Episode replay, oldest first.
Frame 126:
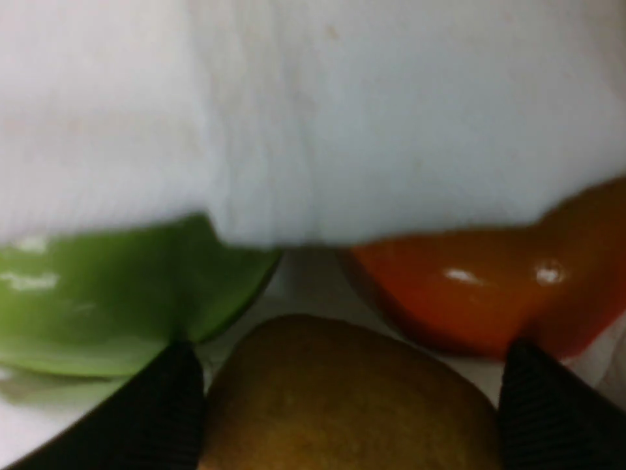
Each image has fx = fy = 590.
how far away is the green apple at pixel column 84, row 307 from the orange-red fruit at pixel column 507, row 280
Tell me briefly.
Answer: About 0.075 m.
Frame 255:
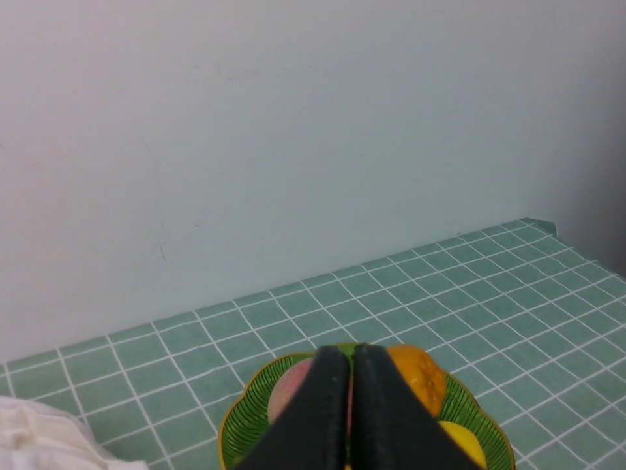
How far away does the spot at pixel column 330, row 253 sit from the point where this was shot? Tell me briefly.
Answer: Looks like 0.772 m.
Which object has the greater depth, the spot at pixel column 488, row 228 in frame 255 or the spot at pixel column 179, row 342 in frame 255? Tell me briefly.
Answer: The spot at pixel column 488, row 228 in frame 255 is deeper.
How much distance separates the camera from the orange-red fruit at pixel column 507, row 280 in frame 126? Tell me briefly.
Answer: Somewhere near 0.106 m.
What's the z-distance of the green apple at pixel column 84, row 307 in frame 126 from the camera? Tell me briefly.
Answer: 0.105 m or so.
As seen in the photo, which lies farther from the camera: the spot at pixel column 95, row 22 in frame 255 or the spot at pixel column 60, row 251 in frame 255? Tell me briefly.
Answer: My answer is the spot at pixel column 60, row 251 in frame 255.
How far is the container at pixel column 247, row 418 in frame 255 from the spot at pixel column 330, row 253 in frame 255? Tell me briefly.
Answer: Estimated: 0.303 m.
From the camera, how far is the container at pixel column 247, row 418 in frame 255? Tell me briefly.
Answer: 0.513 m.
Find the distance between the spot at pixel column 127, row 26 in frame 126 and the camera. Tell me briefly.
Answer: About 0.094 m.
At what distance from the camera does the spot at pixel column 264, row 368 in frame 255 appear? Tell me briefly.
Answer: Approximately 0.560 m.
